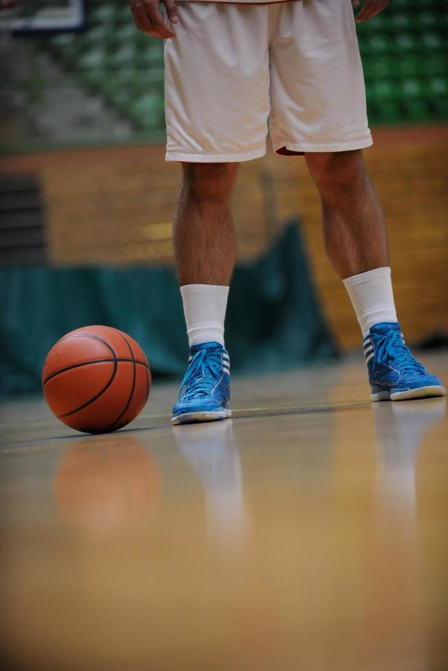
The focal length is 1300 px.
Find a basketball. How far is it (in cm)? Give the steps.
Location: (96, 379)
Opposite edges: (42, 381), (150, 378)
Span in pixels = √((150 − 42)² + (381 − 378)²) = 108 px
Actual span ≈ 23.5 cm
Distance from the camera = focal length × actual span / span in pixels = 1300 × 23.5 / 108 = 282.9 cm
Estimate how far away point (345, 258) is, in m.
3.175
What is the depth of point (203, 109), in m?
2.996
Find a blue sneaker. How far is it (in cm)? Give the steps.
Location: (205, 386)
Opposite edges: (195, 421), (216, 342)
Span in pixels = √((216 − 195)² + (421 − 342)²) = 82 px
Actual span ≈ 18.4 cm
Distance from the camera = focal length × actual span / span in pixels = 1300 × 18.4 / 82 = 291.7 cm
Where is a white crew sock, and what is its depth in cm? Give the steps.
Location: (372, 297)
Opposite edges: (368, 270), (374, 325)
Span in pixels = √((374 − 368)² + (325 − 270)²) = 55 px
Actual span ≈ 13.3 cm
Distance from the camera = focal length × actual span / span in pixels = 1300 × 13.3 / 55 = 314.4 cm
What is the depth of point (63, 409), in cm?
279.0
